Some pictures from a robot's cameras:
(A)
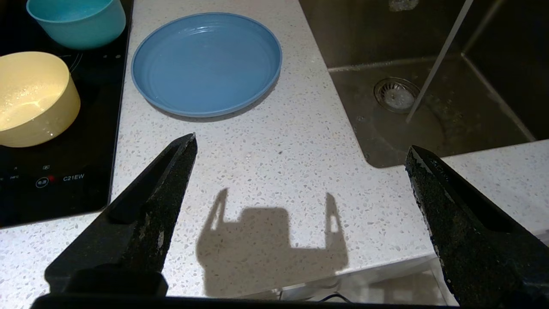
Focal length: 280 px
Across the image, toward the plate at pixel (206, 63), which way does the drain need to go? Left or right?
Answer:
left
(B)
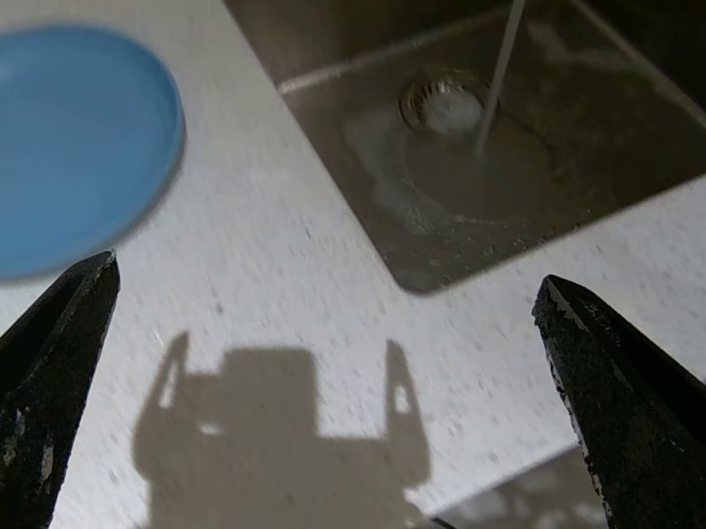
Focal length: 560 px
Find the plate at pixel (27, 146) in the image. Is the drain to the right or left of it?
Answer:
right
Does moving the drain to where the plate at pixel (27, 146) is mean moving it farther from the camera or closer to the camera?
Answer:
closer
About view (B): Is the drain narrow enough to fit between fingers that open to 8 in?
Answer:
yes
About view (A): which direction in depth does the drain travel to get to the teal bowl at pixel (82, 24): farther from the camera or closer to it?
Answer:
closer
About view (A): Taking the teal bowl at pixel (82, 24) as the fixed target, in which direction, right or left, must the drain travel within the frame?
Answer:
left
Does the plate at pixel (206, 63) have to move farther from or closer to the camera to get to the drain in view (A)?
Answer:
farther
